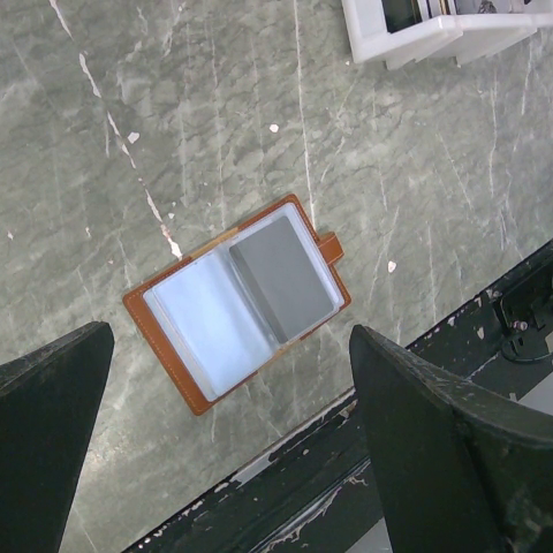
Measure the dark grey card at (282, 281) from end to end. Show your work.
Real size ≈ 8.7 cm
Edge pixels: (256, 232), (309, 329)
Size in pixels = √((309 − 256)² + (329 − 232)²) = 111 px
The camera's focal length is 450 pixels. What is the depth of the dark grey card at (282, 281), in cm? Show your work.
Depth = focal length × real size / size in pixels = 450 × 8.7 / 111 = 35.3 cm
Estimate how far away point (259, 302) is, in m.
0.34
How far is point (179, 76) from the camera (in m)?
0.33
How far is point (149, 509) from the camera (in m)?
0.32
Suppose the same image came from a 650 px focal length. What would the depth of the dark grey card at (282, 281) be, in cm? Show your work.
Depth = focal length × real size / size in pixels = 650 × 8.7 / 111 = 50.9 cm
